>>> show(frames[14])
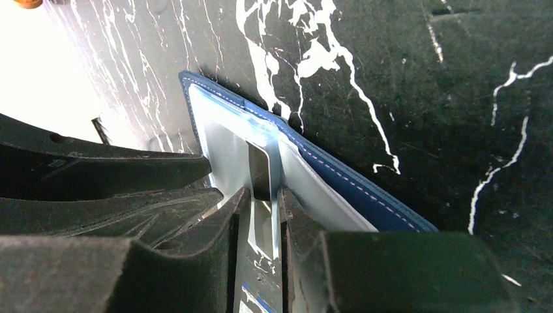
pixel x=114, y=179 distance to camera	16 cm.
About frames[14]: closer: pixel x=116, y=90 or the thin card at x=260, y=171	The thin card at x=260, y=171.
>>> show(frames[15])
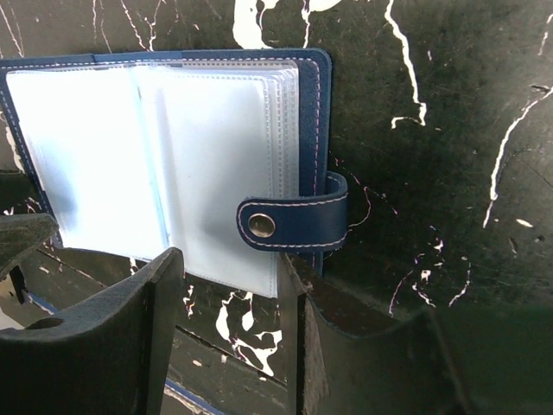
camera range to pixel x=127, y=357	8 cm.
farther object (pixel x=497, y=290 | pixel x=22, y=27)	Pixel x=22, y=27.
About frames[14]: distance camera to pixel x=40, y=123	56 cm.
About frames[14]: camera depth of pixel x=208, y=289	6 cm.
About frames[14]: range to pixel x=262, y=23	11 cm.
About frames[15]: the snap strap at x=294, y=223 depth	13 cm.
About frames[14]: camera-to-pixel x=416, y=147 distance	8 cm.
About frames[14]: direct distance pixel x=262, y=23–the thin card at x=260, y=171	7 cm.
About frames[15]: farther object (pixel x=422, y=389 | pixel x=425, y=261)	Pixel x=425, y=261.
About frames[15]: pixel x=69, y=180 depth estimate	18 cm.
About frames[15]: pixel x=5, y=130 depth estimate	22 cm.
